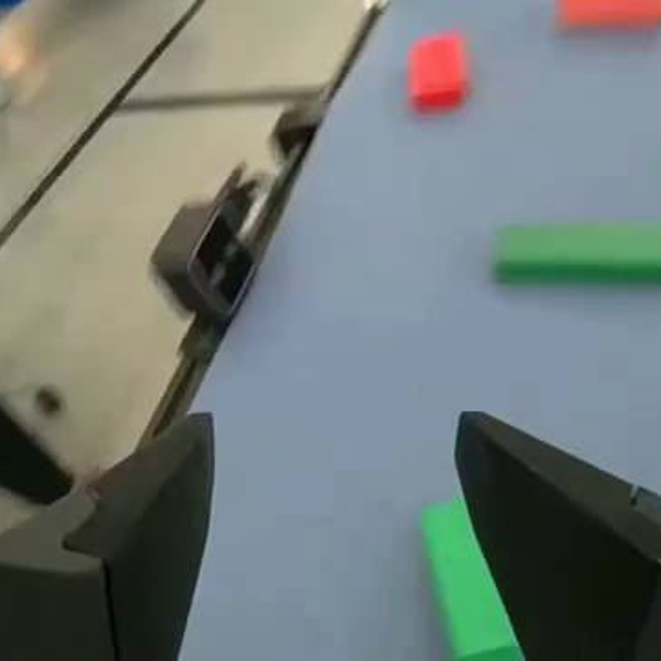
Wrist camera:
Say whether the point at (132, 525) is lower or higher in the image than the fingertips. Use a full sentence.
In the image, the point at (132, 525) appears lower than the fingertips.
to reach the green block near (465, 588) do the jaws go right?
Yes
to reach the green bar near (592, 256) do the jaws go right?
Yes
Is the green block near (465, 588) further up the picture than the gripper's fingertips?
No.
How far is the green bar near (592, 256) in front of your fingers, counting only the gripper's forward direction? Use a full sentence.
The forward offset of the green bar near (592, 256) from the gripper's fingertips along the gripper's pointing direction is 15.2 cm.
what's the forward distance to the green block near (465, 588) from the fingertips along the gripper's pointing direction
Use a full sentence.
For the fingertips to be even with the green block near (465, 588), the arm must advance 5.1 cm.
